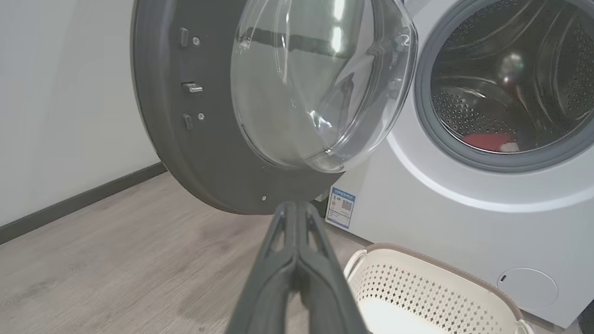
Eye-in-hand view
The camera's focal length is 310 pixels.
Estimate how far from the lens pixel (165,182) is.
108.1 centimetres
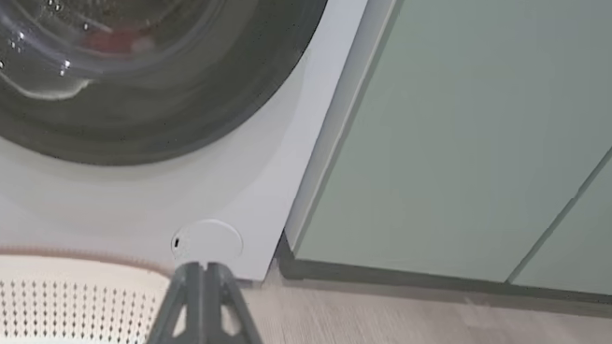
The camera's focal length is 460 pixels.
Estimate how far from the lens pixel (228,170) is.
62.4 centimetres
